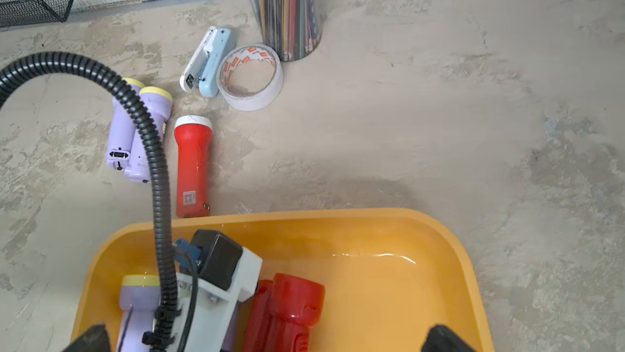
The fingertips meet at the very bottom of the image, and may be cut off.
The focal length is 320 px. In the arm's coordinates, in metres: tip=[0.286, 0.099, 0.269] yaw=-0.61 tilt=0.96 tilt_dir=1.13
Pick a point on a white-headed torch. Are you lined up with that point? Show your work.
White-headed torch: at (192, 165)
Spot straight below the gripper: (332, 347)
Error right in the picture ≈ -0.152 m
Error up in the picture ≈ 0.184 m
Picture right, in the arm's axes = (cos(yaw), sin(yaw)) = (cos(-0.61), sin(-0.61)) = (0.820, -0.573)
Picture up, in the arm's axes = (-sin(yaw), cos(yaw)) = (0.573, 0.820)
Move = error right × picture right + error up × picture up = -0.152 × (0.820, -0.573) + 0.184 × (0.573, 0.820) = (-0.019, 0.238) m
New position = tip + move = (0.286, 0.099) + (-0.019, 0.238) = (0.267, 0.337) m
Length of the move = √((-0.019)² + 0.238²) = 0.239 m
Lined up (within 0.02 m)? 0.239 ≥ 0.02, so no
